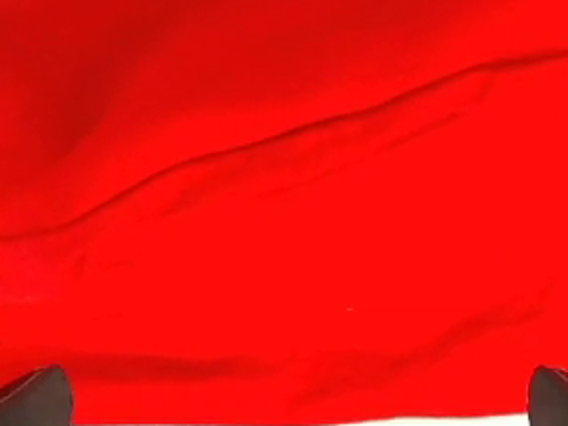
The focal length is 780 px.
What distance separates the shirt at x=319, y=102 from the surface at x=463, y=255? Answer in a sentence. The segment joining the shirt at x=319, y=102 and the surface at x=463, y=255 has a length of 0.063 m.
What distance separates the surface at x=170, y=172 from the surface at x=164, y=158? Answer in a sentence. The segment joining the surface at x=170, y=172 and the surface at x=164, y=158 has a length of 0.003 m.
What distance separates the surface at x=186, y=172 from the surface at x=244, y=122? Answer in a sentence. The segment joining the surface at x=186, y=172 and the surface at x=244, y=122 has a length of 0.017 m.
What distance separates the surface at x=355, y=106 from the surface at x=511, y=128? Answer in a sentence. The segment joining the surface at x=355, y=106 and the surface at x=511, y=128 has a length of 0.037 m.
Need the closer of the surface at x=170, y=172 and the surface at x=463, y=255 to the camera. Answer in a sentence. In this photo, of the surface at x=170, y=172 and the surface at x=463, y=255, the one closer to the camera is the surface at x=170, y=172.
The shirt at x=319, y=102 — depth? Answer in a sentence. The shirt at x=319, y=102 sits 0.173 m from the camera.
